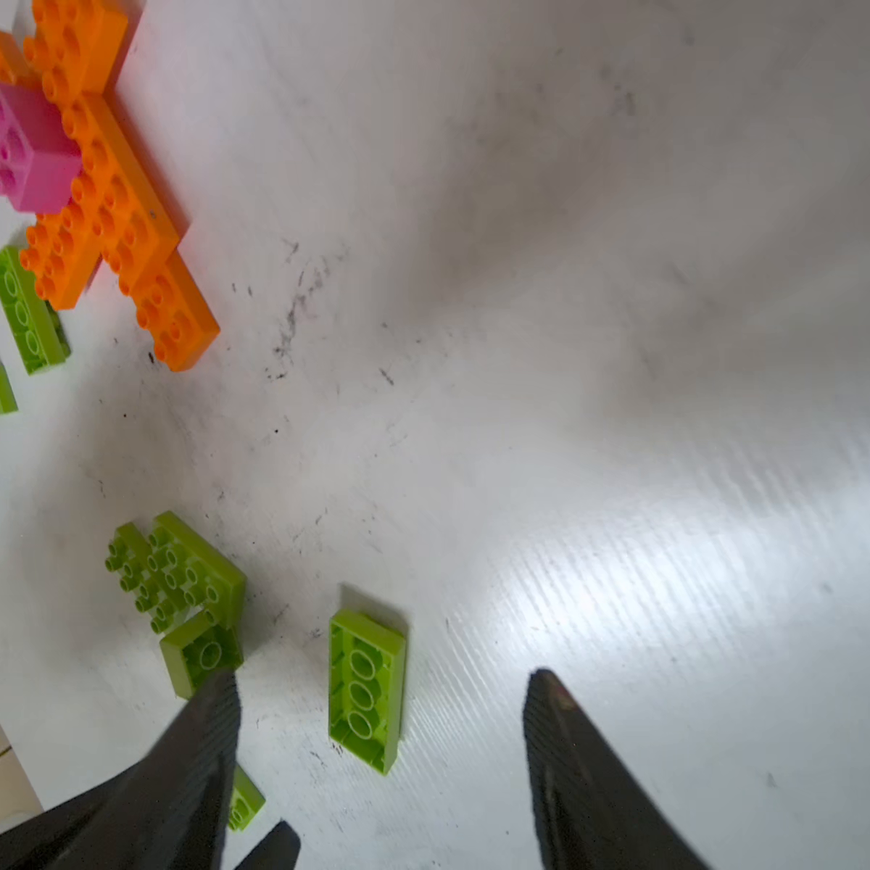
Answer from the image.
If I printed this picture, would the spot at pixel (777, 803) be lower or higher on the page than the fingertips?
Lower.
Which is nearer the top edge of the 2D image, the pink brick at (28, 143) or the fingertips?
The pink brick at (28, 143).
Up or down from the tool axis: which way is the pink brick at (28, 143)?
Up.
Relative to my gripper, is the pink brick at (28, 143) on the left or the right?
Left.
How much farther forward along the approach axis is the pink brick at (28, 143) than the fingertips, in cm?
Approx. 14.5 centimetres.
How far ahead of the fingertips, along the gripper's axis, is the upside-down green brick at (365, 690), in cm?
Approx. 7.7 centimetres.
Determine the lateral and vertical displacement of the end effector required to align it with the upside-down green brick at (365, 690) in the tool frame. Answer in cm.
Left: 0.9 centimetres; down: 10.1 centimetres.
